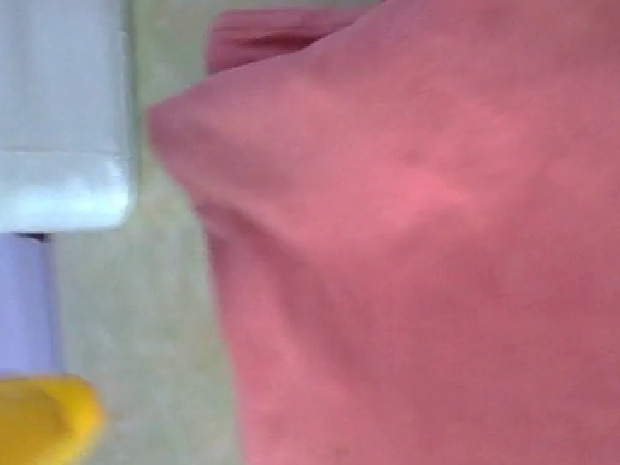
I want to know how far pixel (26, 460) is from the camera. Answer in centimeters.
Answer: 16.9 centimeters
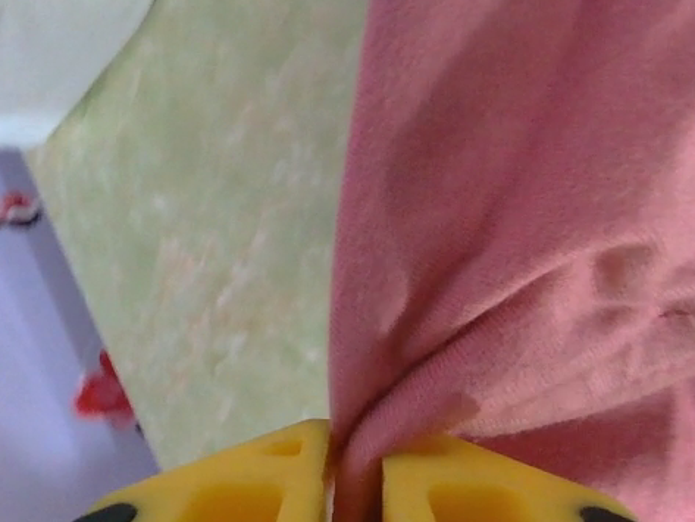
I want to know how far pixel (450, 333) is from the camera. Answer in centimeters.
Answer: 8.7 centimeters
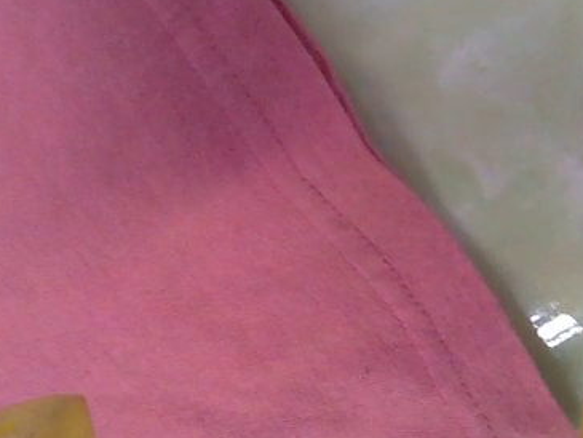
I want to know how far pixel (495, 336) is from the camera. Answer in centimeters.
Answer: 12.4 centimeters
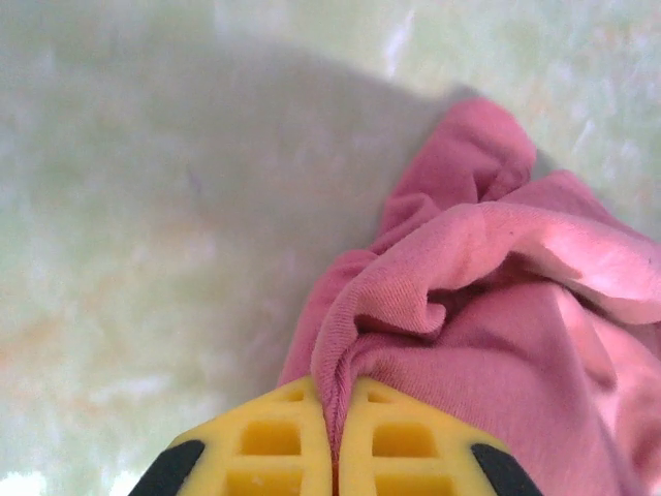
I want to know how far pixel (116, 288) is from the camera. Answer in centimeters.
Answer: 16.0 centimeters
